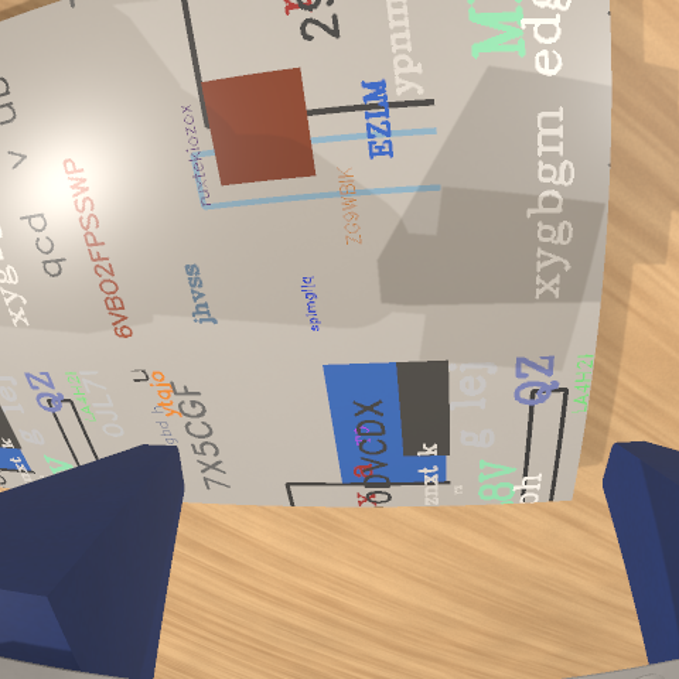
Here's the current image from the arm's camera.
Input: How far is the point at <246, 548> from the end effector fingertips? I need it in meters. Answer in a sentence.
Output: The separation between the fingertips and the point at <246, 548> measures 0.115 meters.
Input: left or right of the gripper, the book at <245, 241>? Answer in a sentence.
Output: Compared with the jaws, the book at <245, 241> is off to the left.
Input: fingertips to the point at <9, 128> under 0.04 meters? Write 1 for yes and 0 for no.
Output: 0
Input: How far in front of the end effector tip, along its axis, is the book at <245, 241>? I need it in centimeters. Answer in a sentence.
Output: Moving straight along its axis, the tool tip reaches the level of the book at <245, 241> after 3.9 centimeters.
